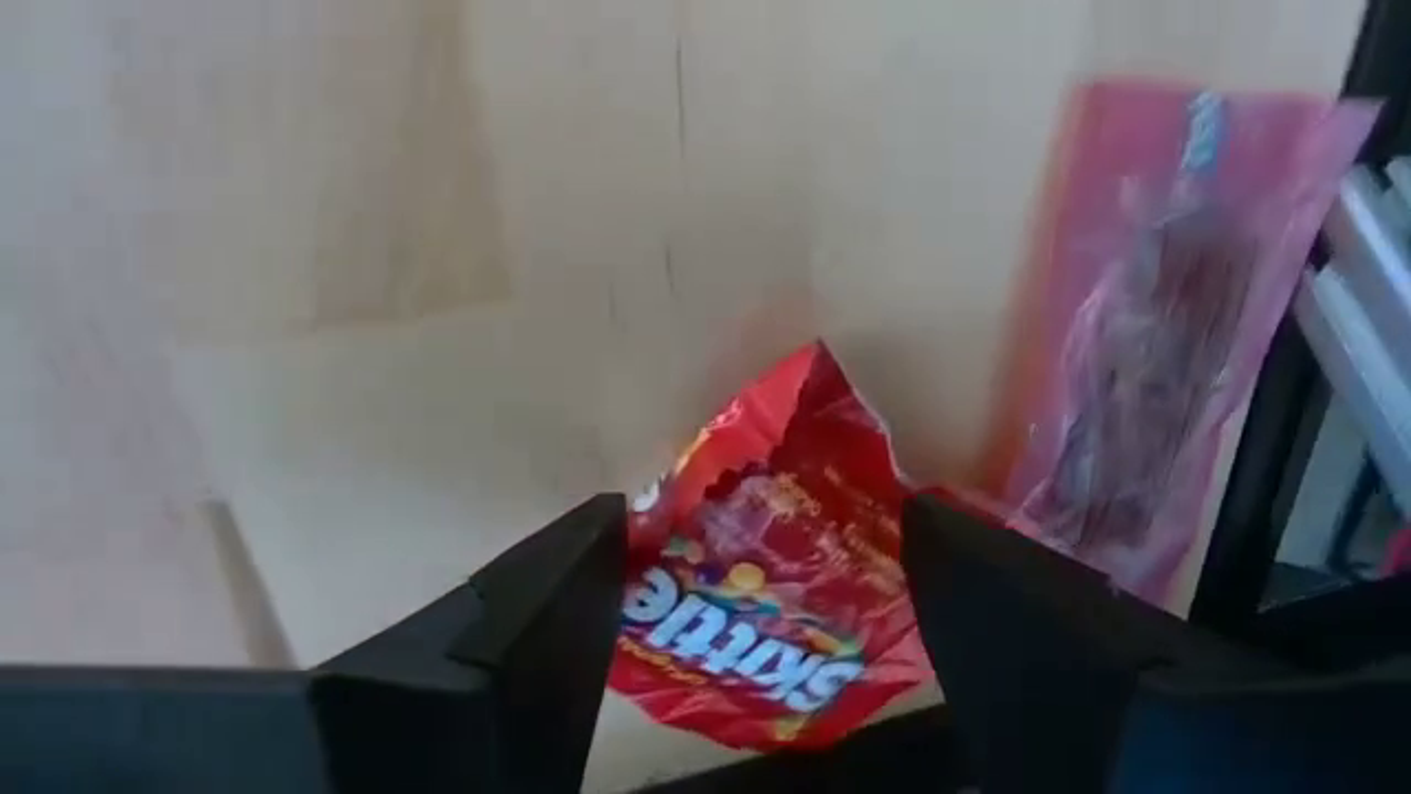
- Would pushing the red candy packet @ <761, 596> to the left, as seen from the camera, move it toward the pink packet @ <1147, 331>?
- No.
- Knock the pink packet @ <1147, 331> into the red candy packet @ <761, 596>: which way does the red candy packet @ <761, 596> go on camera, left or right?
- Left.
